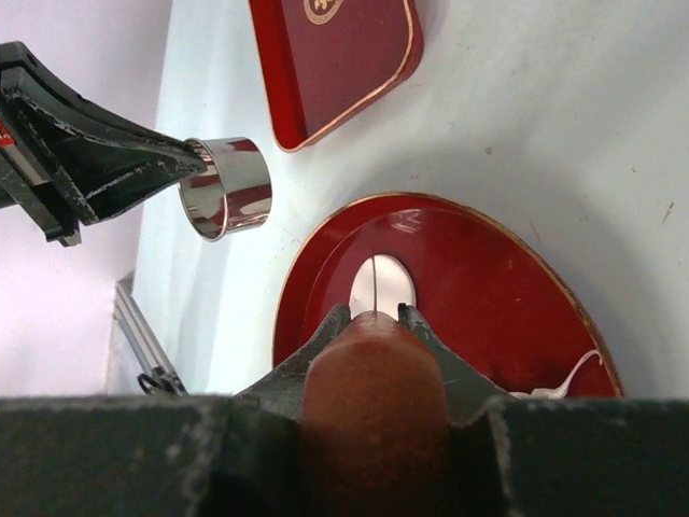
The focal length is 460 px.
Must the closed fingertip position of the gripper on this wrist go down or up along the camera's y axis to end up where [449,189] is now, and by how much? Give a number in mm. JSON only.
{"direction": "up", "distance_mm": 63}

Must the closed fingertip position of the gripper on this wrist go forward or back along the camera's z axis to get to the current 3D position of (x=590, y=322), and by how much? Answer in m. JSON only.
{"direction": "forward", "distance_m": 0.064}

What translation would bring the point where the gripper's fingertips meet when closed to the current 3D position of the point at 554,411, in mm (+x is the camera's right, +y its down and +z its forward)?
(5, -7, -116)

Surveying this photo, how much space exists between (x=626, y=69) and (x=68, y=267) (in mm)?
822

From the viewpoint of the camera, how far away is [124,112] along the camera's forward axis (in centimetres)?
70.6

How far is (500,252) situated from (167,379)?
1.844 ft

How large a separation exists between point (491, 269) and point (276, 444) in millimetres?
249

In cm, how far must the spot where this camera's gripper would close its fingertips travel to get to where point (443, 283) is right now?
16.4

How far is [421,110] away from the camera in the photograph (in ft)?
1.03

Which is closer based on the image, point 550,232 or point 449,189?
point 550,232

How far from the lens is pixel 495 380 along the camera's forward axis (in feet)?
0.91

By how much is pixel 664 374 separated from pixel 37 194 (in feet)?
1.13

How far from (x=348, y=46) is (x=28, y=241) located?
614mm

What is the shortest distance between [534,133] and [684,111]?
0.238 ft

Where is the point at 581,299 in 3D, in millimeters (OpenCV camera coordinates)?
(127, 22, 237)

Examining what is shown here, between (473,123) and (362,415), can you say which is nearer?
(362,415)

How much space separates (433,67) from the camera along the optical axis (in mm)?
303

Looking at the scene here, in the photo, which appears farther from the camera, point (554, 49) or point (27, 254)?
point (27, 254)

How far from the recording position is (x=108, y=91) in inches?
26.68

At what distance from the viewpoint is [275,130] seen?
16.18 inches

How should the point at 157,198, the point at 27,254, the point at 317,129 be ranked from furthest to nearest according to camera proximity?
the point at 27,254, the point at 157,198, the point at 317,129

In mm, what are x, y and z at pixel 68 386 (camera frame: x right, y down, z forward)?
(-520, 241, 908)

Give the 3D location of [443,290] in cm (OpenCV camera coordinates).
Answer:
(6.6, 2.1, 30.3)

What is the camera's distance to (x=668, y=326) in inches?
8.16

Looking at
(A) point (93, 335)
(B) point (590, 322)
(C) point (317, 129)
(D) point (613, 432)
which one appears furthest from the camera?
(A) point (93, 335)

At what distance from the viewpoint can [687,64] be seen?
0.20 m

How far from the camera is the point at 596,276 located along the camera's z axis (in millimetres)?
231
